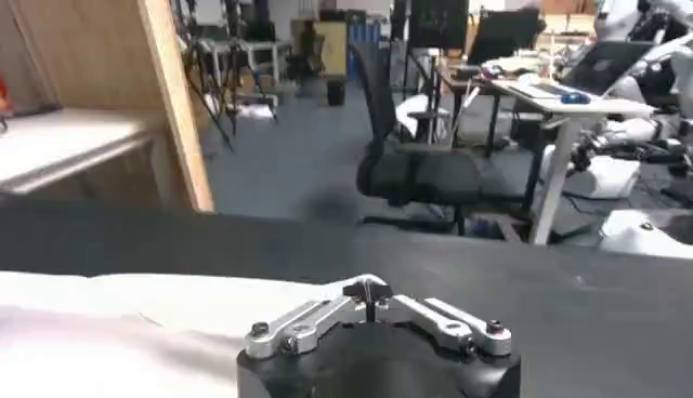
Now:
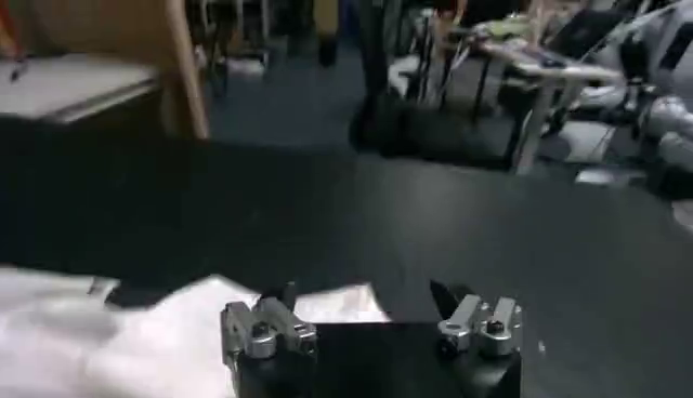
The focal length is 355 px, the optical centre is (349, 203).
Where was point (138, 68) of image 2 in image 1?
[128, 122]
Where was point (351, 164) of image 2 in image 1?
[344, 245]
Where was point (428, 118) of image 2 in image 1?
[439, 159]
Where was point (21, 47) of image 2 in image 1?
[11, 106]
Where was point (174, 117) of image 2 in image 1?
[166, 171]
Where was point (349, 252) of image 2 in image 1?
out of view
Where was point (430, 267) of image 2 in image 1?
out of view
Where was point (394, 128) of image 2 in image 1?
[404, 173]
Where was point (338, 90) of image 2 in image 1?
[347, 131]
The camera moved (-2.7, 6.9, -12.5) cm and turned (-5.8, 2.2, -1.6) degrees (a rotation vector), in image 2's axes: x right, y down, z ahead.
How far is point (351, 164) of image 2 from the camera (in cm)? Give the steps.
In image 1: (344, 245)
Lens distortion: small
With the camera's turn undone = (344, 245) rotated by (5.8, -2.2, 1.6) degrees = (330, 209)
Disparity in y = 209 - 164 = 45 px
Pixels from centre = 209 - 203 = 6 px
Depth = (focal length * move down - pixels from centre * move ahead) / disparity = (355 * 6.9 - 6 * (-12.5)) / 45 = (2449.5 - (-75)) / 45 = 2524.5 / 45 = 56.1 cm
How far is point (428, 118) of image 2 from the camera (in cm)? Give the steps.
In image 1: (439, 159)
Lens distortion: small
With the camera's turn undone = (439, 159) rotated by (5.8, -2.2, 1.6) degrees = (428, 125)
Disparity in y = 125 - 118 = 7 px, too small to triangulate
Depth: about 168.7 cm
